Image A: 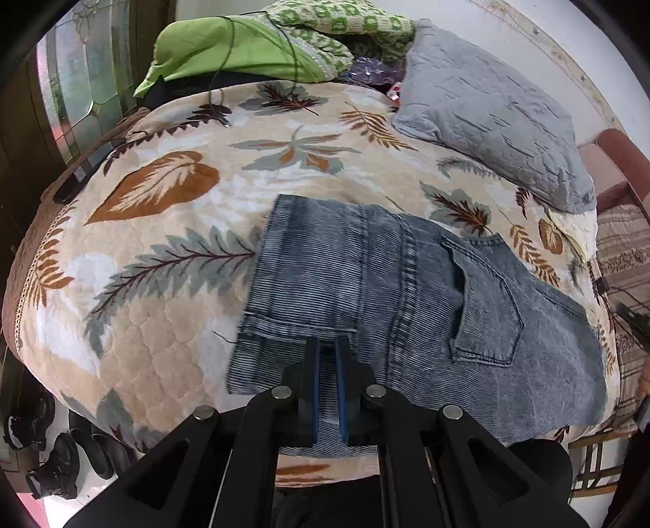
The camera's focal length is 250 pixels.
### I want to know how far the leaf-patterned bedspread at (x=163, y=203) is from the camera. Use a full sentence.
The distance from the camera to the leaf-patterned bedspread at (x=163, y=203) is 207 mm.

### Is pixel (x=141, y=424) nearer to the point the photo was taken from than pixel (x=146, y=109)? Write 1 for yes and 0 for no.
1

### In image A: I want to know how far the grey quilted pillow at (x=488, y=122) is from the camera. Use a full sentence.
The grey quilted pillow at (x=488, y=122) is at a depth of 365 mm.

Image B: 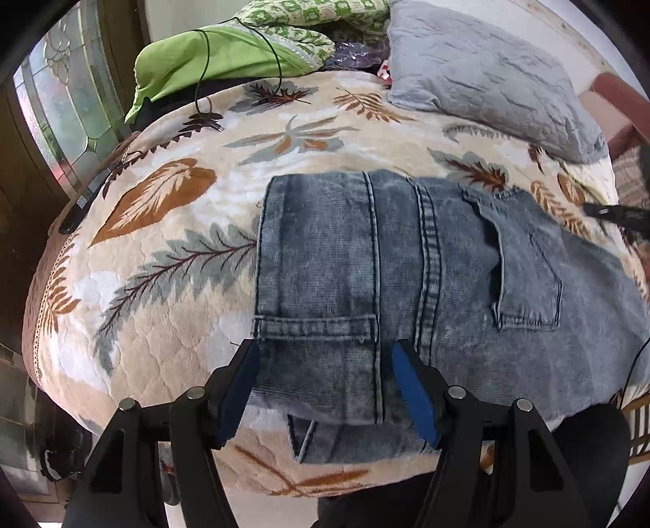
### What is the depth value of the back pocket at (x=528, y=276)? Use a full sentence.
The distance between the lens and the back pocket at (x=528, y=276) is 138 mm.

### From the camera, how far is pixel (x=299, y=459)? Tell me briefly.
Pixel (x=299, y=459) lies at roughly 104 mm from the camera.

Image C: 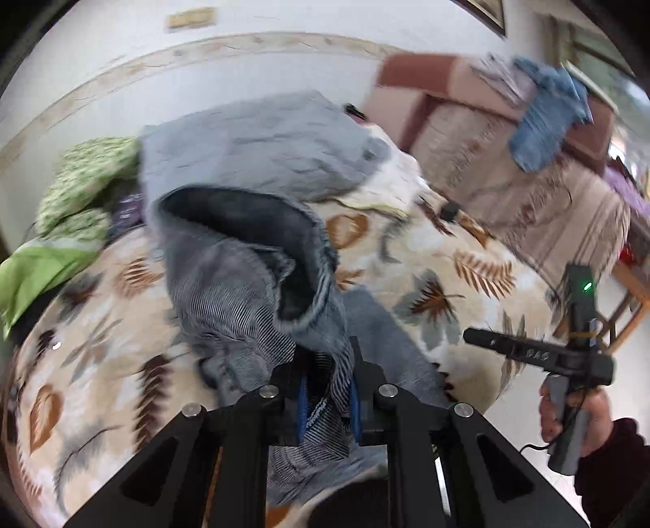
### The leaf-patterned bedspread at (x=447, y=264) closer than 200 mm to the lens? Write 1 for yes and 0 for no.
0

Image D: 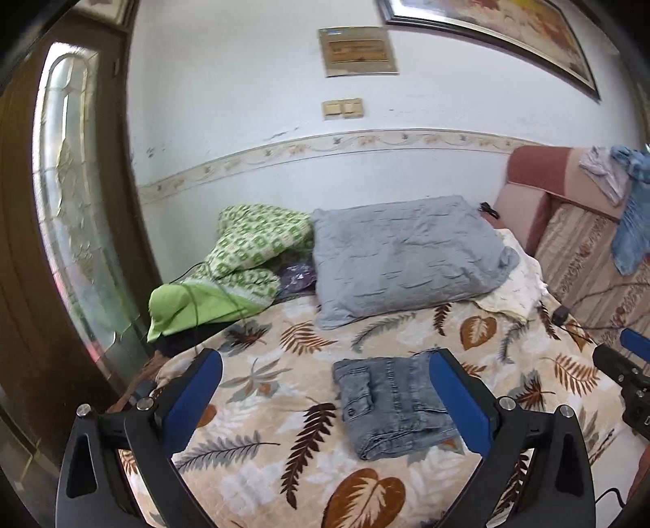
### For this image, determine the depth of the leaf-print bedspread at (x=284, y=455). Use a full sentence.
From the look of it, the leaf-print bedspread at (x=284, y=455) is 342 mm from the camera.

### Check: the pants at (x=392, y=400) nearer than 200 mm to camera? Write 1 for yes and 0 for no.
0

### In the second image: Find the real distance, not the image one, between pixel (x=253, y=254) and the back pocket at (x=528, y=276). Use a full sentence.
The segment joining pixel (x=253, y=254) and the back pocket at (x=528, y=276) has a length of 209 mm.

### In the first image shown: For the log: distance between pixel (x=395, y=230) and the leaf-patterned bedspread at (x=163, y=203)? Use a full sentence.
The vector from pixel (x=395, y=230) to the leaf-patterned bedspread at (x=163, y=203) has a length of 223 mm.

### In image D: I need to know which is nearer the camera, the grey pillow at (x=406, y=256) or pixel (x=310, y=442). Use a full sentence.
The nearer to the camera, of the grey pillow at (x=406, y=256) and pixel (x=310, y=442), is pixel (x=310, y=442).

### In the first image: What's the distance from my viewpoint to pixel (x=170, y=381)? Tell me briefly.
The photo places pixel (x=170, y=381) at a depth of 145 mm.

